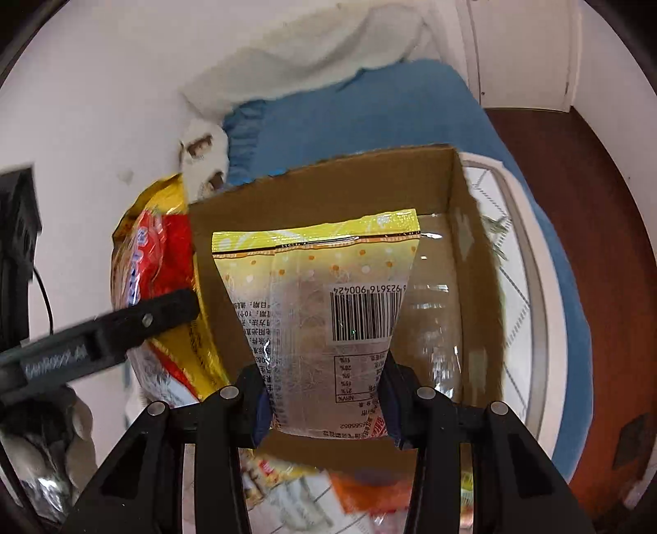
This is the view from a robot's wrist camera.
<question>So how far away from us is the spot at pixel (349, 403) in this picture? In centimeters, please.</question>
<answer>I'd estimate 9.0 centimeters.</answer>
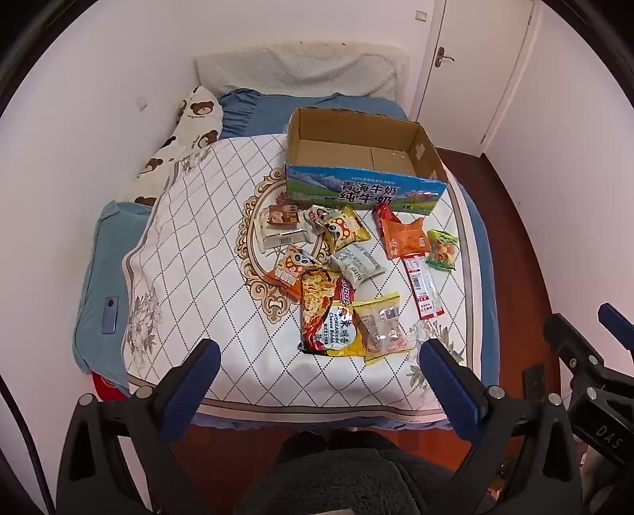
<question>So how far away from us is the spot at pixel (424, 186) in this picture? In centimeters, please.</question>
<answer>I'd estimate 42.6 centimeters.</answer>
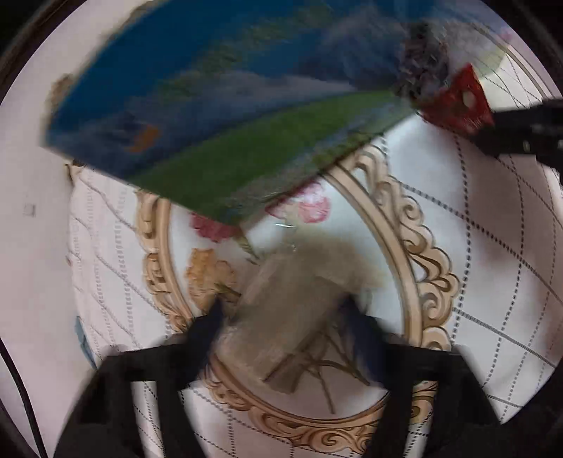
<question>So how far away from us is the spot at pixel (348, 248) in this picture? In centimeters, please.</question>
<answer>I'd estimate 11.4 centimeters.</answer>
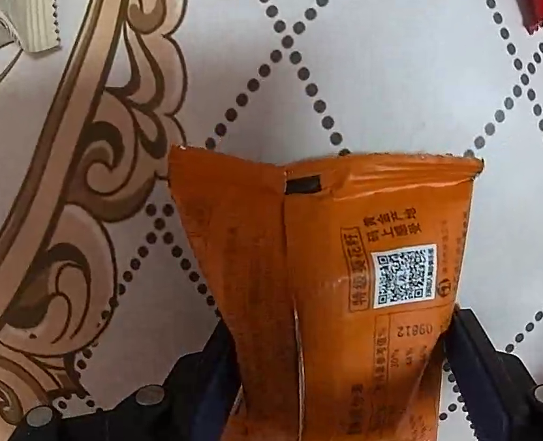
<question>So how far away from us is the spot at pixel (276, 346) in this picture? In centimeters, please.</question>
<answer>I'd estimate 9.0 centimeters.</answer>
